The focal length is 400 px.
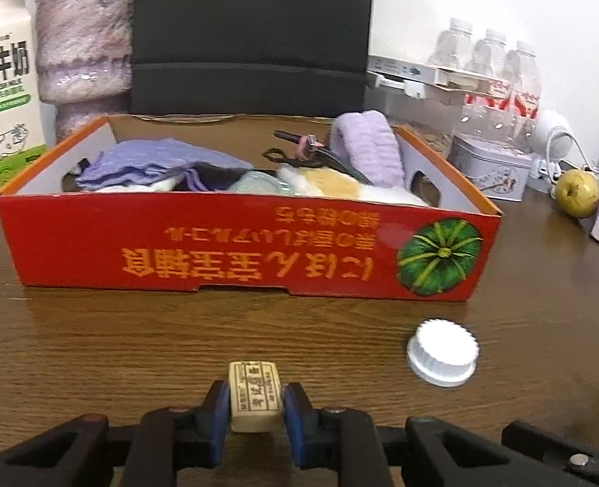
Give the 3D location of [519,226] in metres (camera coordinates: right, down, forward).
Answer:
(0.254, -0.026, 0.416)

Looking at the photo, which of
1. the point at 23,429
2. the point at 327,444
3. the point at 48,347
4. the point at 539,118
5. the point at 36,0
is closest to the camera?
the point at 327,444

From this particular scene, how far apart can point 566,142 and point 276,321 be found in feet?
1.88

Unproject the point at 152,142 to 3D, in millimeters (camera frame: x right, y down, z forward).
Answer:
(-127, -91, 331)

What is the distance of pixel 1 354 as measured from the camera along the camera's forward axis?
17.9cm

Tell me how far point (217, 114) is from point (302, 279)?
24.8 cm

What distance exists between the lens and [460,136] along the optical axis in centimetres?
49.4

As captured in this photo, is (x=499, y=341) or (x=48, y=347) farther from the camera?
(x=499, y=341)

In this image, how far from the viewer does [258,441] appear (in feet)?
0.53

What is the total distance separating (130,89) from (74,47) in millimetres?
82

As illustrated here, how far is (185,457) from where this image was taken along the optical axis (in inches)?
3.38

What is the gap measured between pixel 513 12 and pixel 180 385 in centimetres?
65.7

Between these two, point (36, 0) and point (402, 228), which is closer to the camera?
point (402, 228)

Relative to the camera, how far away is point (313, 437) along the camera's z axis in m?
0.09

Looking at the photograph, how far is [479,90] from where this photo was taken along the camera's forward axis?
412 millimetres

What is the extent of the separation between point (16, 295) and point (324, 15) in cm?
38.0

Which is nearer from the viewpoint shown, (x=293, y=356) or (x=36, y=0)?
(x=293, y=356)

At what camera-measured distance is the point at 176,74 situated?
38.9cm

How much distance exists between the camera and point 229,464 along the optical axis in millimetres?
149

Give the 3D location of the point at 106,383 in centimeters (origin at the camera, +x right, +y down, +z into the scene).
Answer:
(-9.7, 6.9, 17.7)

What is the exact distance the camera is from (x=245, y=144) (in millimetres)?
423

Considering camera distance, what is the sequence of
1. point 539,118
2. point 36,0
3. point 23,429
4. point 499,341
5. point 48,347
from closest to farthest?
1. point 23,429
2. point 48,347
3. point 499,341
4. point 36,0
5. point 539,118

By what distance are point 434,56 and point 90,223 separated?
0.51 metres
